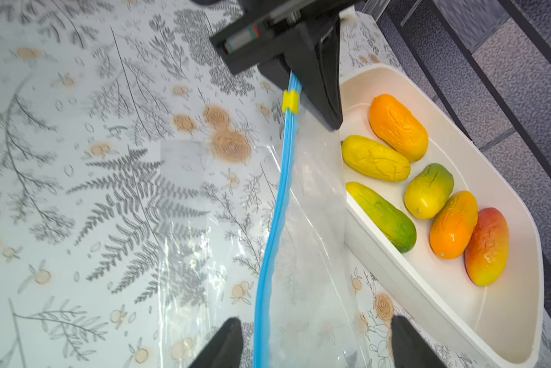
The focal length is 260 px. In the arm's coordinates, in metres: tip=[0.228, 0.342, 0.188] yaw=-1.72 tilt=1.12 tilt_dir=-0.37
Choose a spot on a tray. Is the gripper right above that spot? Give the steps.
Tray: at (401, 290)
Going straight down, the gripper lands at: (233, 356)
Error right in the image: about 0.168 m
Error up in the image: about 0.063 m
Image right, in the arm's axes = (cos(yaw), sin(yaw)) = (cos(-1.72), sin(-1.72)) = (-0.149, -0.989)
Image up, in the arm's axes = (-sin(yaw), cos(yaw)) = (0.989, -0.149)
Move = error right * image right + error up * image up = 0.168 * (-0.149, -0.989) + 0.063 * (0.989, -0.149) = (0.037, -0.176) m
Goal = tip + move = (0.228, 0.342) + (0.037, -0.176) = (0.265, 0.166) m
Length of the move = sqrt(0.037^2 + (-0.176)^2) = 0.180 m
Lined up (within 0.02 m)? 0.180 >= 0.02, so no
